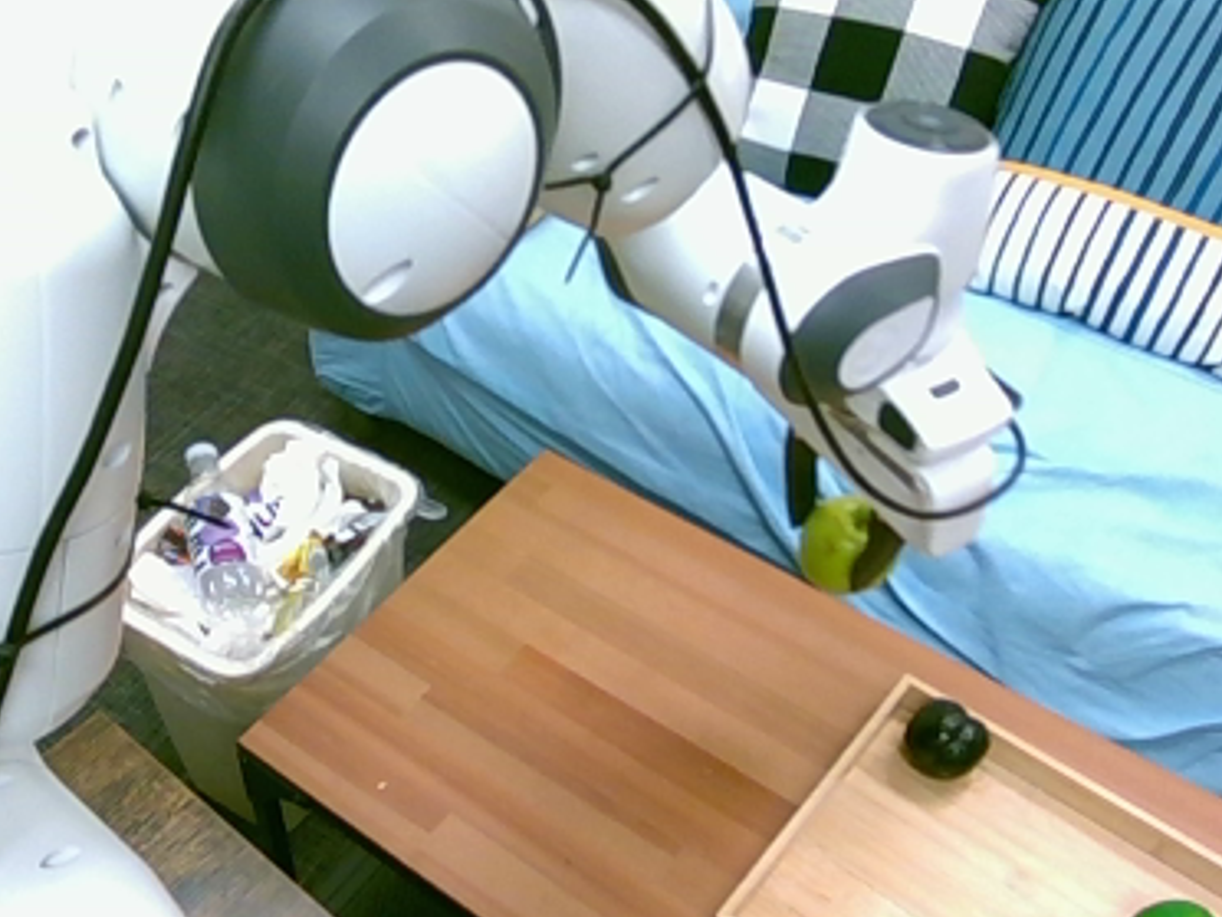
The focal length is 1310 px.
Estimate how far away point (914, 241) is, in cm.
67.7
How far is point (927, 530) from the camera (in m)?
0.794
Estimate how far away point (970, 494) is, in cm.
76.8
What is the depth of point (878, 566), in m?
0.880
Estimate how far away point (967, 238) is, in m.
0.697
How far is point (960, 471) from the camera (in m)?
0.761
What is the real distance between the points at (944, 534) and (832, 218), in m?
0.218
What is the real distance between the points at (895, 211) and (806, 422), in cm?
23.2
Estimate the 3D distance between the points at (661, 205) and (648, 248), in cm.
21.1
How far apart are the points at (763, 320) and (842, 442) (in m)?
0.204
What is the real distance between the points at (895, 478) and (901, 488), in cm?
0.7
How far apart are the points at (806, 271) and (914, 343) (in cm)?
8.1
